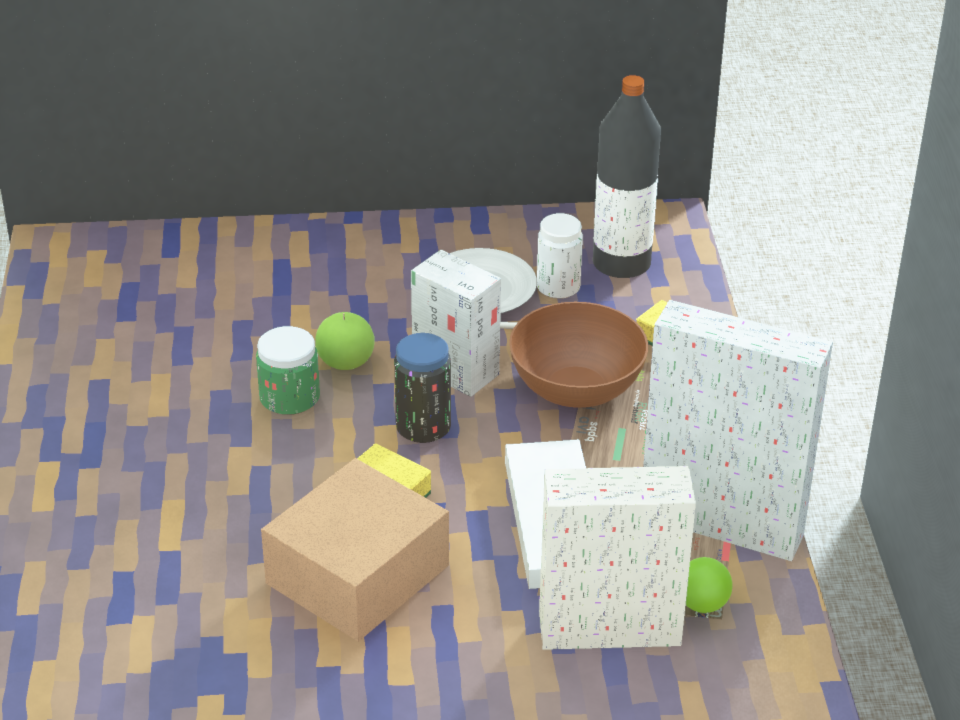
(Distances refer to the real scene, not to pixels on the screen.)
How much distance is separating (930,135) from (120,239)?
4.111ft

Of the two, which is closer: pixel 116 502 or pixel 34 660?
pixel 34 660

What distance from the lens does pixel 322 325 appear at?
2714 mm

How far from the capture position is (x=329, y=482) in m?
2.420

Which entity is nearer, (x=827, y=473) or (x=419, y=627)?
(x=419, y=627)

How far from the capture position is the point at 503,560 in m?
2.447

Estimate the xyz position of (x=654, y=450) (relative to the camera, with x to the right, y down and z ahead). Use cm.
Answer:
(21.6, 11.2, 243.3)

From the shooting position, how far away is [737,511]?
7.990 ft

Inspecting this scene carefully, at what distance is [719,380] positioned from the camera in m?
2.325

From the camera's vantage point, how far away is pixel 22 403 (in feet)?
8.789

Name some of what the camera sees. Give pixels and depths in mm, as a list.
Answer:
- box (356, 548): 2329 mm

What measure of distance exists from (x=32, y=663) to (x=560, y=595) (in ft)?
2.055

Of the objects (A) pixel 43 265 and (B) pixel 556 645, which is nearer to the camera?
(B) pixel 556 645

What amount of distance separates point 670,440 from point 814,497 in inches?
47.17

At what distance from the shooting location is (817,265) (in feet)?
13.457

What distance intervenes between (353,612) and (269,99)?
924 millimetres

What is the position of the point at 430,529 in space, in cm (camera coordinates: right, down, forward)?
(-6.0, 20.4, 236.4)

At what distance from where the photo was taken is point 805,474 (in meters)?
2.361
